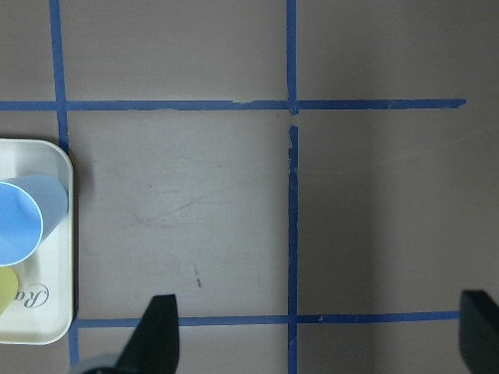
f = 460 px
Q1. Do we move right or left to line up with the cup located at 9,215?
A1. left

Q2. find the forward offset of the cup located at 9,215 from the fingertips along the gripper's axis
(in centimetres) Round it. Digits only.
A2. 30

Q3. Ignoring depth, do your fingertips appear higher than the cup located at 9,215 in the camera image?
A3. no

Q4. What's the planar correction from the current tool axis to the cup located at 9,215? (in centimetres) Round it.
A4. left by 29 / down by 6

